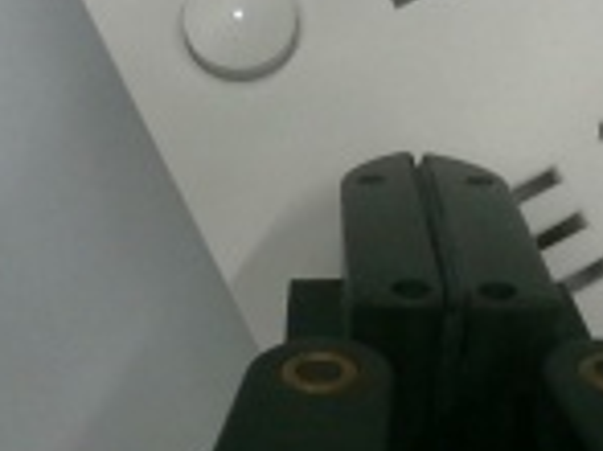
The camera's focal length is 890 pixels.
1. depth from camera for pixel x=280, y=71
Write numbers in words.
Four inches.
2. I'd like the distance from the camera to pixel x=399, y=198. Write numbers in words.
Four inches.
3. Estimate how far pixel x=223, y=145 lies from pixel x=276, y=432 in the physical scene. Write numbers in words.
Two inches.
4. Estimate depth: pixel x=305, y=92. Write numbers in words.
Four inches.
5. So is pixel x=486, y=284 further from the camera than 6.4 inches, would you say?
No.
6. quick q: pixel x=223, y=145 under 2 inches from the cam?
No.
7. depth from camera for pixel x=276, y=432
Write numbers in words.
Three inches.
